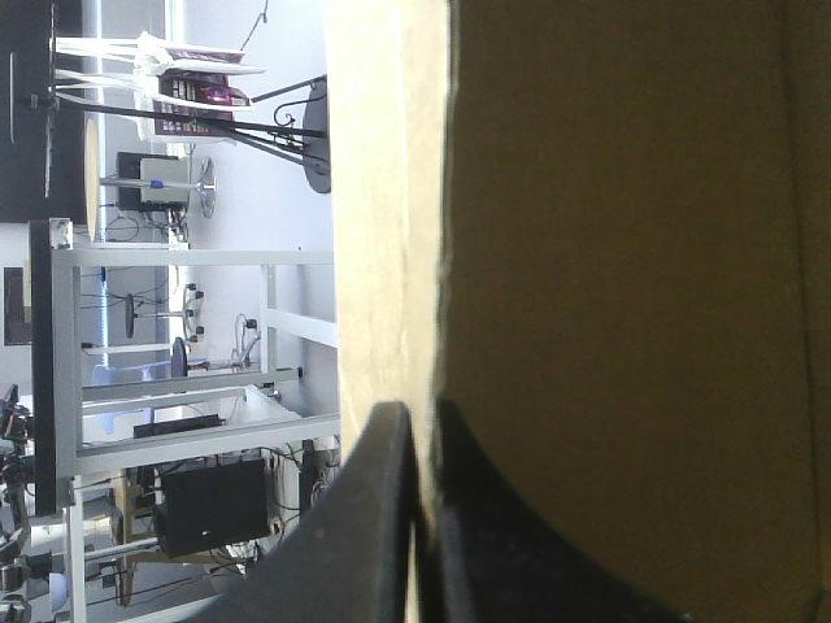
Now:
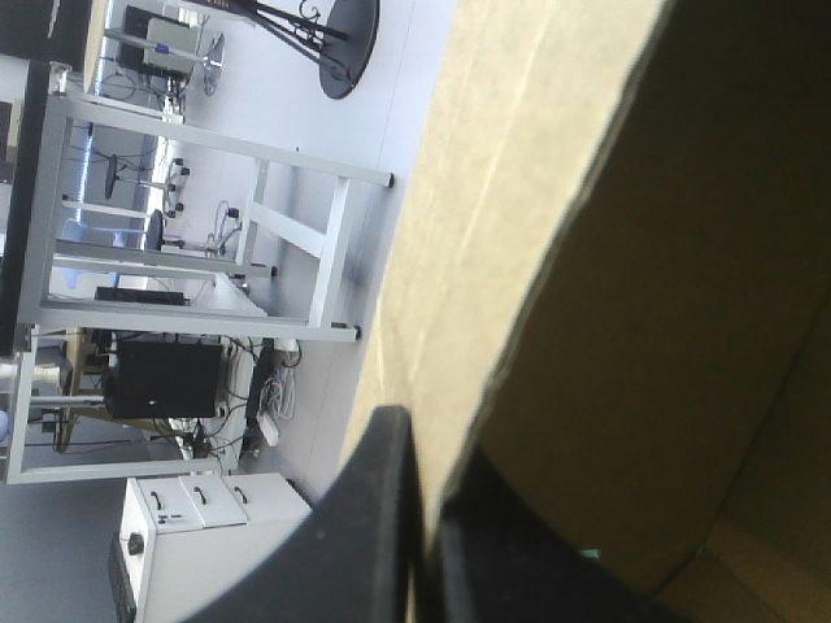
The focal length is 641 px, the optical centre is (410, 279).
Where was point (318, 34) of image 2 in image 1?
[297, 137]
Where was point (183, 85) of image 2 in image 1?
[183, 213]
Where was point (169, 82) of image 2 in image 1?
[169, 214]
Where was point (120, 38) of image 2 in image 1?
[116, 183]
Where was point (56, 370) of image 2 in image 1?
[107, 520]
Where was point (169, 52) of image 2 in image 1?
[164, 186]
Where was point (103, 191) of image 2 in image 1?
[124, 331]
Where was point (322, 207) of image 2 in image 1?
[332, 298]
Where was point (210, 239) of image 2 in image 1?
[234, 354]
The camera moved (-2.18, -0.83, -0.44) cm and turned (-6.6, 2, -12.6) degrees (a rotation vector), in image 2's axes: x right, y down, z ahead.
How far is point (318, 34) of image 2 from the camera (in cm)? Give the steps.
In image 1: (297, 137)
Lens distortion: small
Without the rotation = (297, 137) rotated by (6.6, -2, 12.6) degrees = (313, 32)
Disparity in x = 313 − 318 = -5 px, too small to triangulate
Depth ≈ 291.8 cm
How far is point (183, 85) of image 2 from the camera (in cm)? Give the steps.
In image 1: (183, 213)
Lens distortion: small
Without the rotation = (183, 213) rotated by (6.6, -2, 12.6) degrees = (181, 84)
Disparity in x = 181 − 183 = -2 px, too small to triangulate
Depth ≈ 519.8 cm
